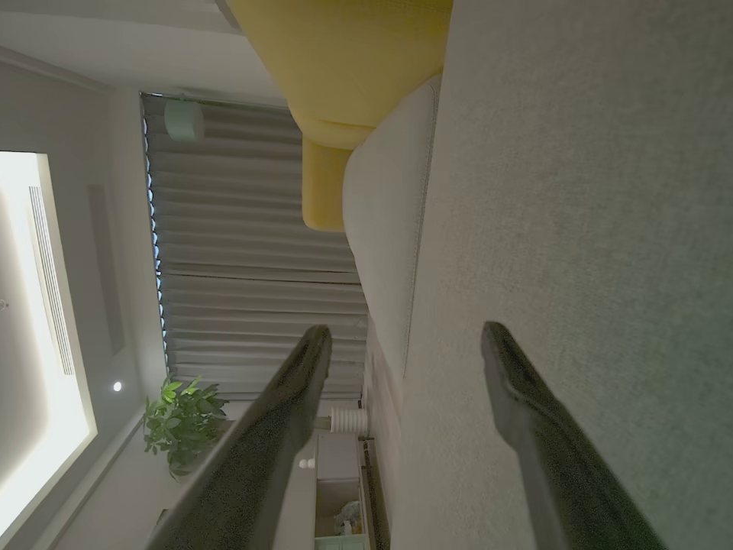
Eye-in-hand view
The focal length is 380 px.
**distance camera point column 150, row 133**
Roughly 3.44 metres.

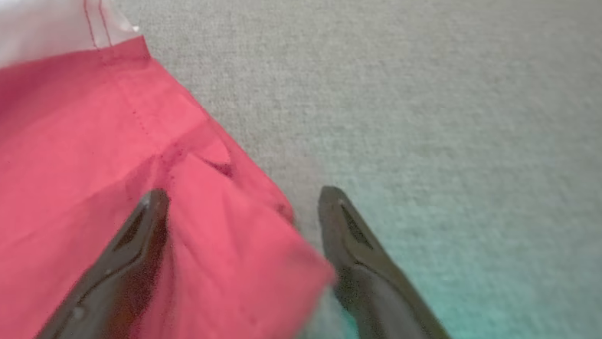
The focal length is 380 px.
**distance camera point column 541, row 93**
Roughly 0.14 metres.

